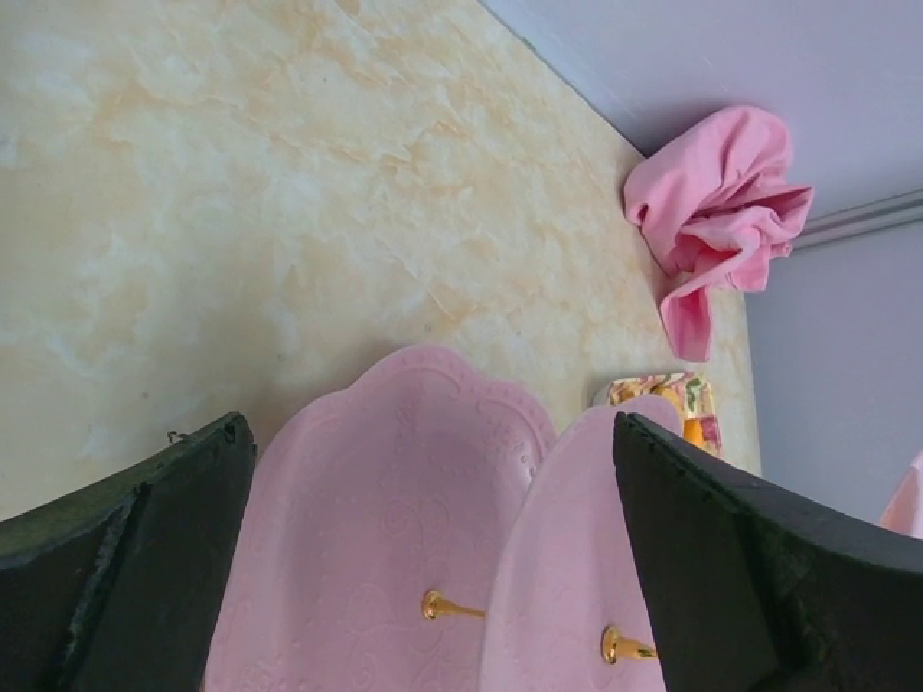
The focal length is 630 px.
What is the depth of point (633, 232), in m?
0.580
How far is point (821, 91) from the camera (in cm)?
58.2
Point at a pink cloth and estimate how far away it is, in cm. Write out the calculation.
Pixel: (716, 209)
Edge pixels: (654, 256), (811, 200)
Apparent span = sqrt((811 - 654)^2 + (256 - 200)^2) = 167 px
Actual span: about 16.9 cm
Depth = focal length * actual span / apparent span = 630 * 16.9 / 167 = 63.8 cm
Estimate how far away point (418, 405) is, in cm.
32.7
